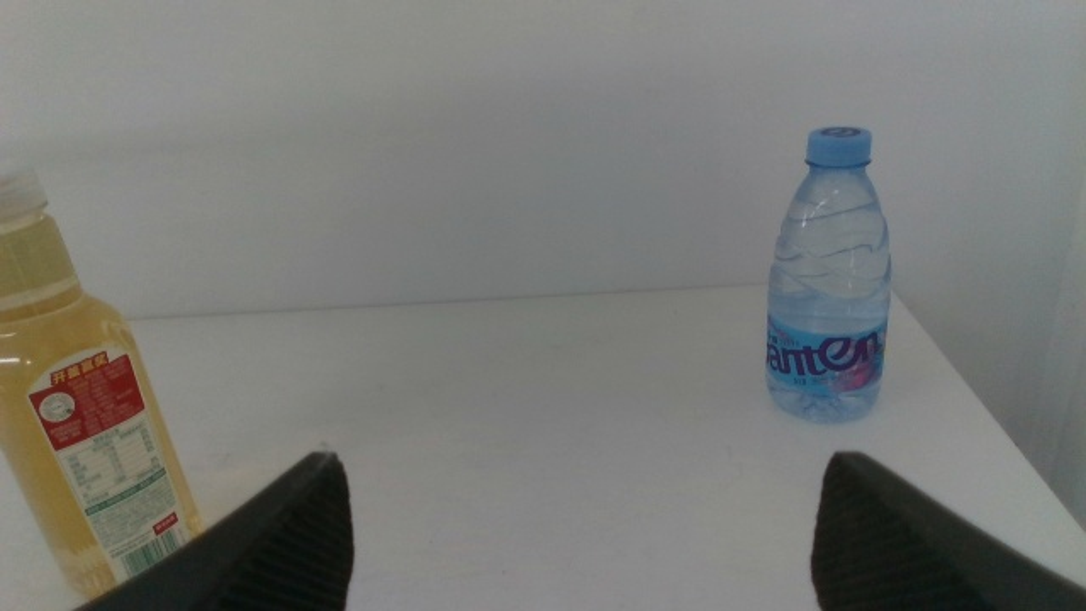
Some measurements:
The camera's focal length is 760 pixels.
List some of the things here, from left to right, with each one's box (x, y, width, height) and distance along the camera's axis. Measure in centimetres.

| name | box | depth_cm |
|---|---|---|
| yellow liquid bottle | [0, 170, 202, 427] | 31.1 |
| blue plastic water bottle | [765, 127, 126, 296] | 41.6 |

